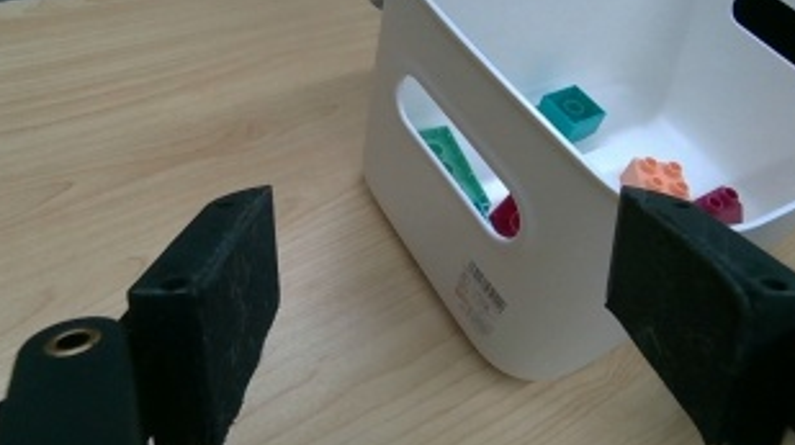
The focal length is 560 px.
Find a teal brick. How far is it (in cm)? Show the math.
Pixel: (569, 111)
Opposite edges: (554, 93), (594, 133)
Apparent span = sqrt((594 - 554)^2 + (133 - 93)^2) = 57 px
True span: about 3.8 cm
Distance = focal length * true span / apparent span = 560 * 3.8 / 57 = 37.3 cm
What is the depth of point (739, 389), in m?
0.07
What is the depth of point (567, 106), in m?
0.37
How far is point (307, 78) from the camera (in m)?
0.38
